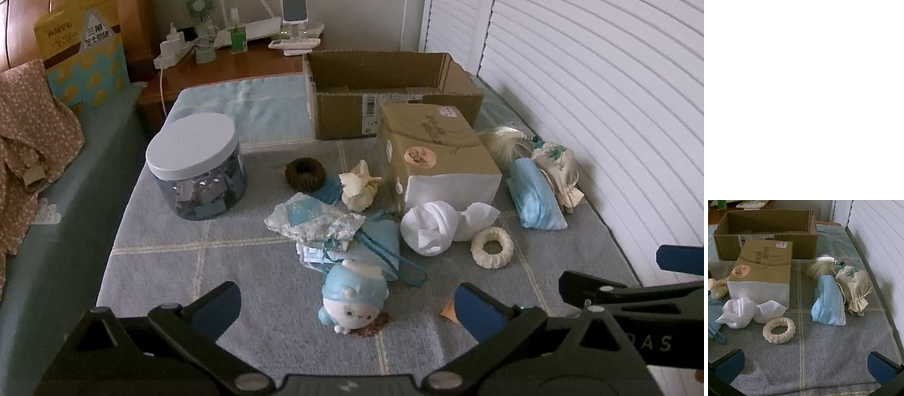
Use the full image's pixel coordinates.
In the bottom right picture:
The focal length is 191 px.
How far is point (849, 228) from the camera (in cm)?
57.8
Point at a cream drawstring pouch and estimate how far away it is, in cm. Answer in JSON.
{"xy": [854, 288], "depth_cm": 30.4}
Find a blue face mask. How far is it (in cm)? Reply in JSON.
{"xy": [828, 302], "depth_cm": 28.7}
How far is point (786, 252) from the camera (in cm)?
32.5
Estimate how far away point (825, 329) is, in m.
0.29
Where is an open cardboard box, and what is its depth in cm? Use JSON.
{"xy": [767, 226], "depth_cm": 47.2}
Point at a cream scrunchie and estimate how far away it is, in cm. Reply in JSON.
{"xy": [779, 327], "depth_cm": 29.0}
